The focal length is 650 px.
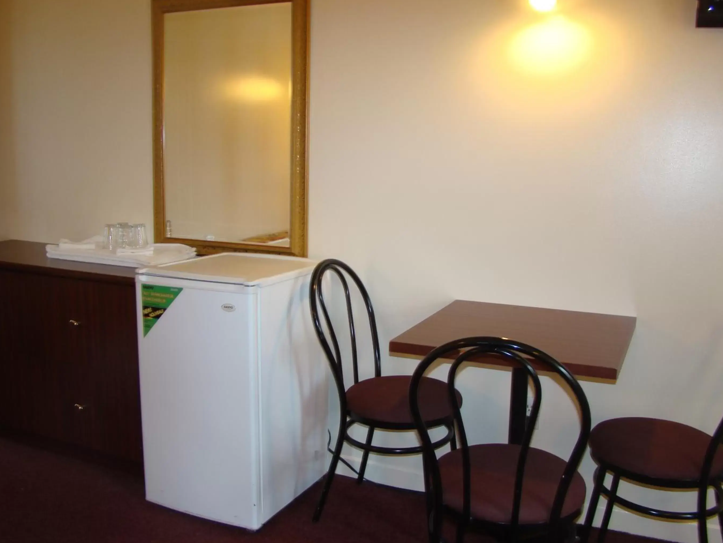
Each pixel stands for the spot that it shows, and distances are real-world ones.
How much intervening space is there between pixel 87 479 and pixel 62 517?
10.4 inches

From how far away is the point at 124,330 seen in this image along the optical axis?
2428 mm

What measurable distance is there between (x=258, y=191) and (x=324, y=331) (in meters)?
0.63

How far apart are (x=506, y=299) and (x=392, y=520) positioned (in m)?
0.89

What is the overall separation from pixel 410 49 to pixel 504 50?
343mm

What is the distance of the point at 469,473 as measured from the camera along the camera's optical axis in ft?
4.95

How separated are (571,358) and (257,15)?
5.90ft

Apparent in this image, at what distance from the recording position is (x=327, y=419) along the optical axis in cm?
262

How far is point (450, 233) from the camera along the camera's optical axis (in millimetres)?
2350

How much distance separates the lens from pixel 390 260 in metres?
2.46

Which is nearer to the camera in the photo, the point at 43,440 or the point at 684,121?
the point at 684,121

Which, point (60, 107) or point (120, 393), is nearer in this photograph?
point (120, 393)

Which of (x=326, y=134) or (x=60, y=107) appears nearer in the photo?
(x=326, y=134)

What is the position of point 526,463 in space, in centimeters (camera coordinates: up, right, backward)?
(-51, 44, -172)

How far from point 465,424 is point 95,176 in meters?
2.04

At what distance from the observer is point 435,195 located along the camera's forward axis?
236 centimetres

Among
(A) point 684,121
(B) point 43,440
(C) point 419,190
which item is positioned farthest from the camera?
(B) point 43,440

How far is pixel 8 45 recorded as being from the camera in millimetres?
3193

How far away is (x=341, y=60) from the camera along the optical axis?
2442mm

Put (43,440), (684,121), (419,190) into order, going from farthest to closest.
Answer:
1. (43,440)
2. (419,190)
3. (684,121)

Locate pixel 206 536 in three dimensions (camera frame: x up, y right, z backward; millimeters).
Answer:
(-891, -521, -2178)

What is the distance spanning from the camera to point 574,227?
2.17m

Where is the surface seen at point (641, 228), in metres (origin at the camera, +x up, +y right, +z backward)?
(0.14, 0.91, -2.09)
